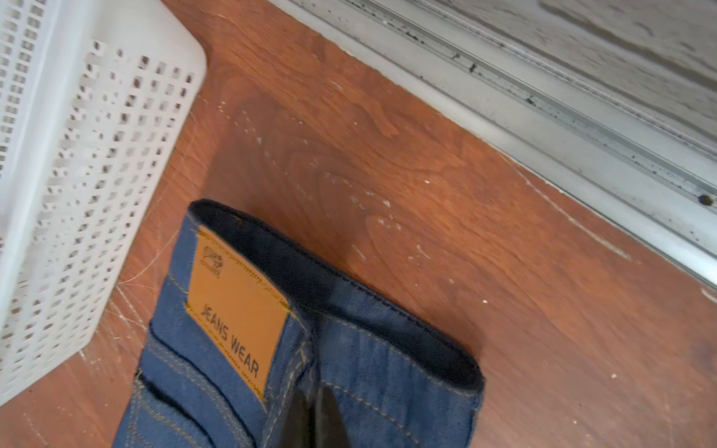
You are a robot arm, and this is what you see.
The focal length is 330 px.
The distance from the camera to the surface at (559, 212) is sixteen centimetres.
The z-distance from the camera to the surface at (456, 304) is eighteen centimetres.
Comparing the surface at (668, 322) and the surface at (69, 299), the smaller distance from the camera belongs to the surface at (668, 322).
